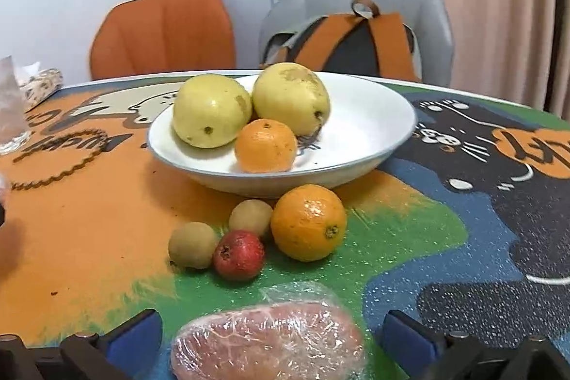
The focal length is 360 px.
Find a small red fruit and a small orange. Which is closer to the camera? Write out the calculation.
Small red fruit: at (239, 254), depth ≈ 17.4 cm
Small orange: at (266, 145), depth ≈ 23.2 cm
Compare the depths: 17.4 < 23.2
Closer: small red fruit
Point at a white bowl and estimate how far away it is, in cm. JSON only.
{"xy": [367, 125], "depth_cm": 28.2}
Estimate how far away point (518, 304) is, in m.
0.152
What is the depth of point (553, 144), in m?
0.281
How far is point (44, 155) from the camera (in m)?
0.362
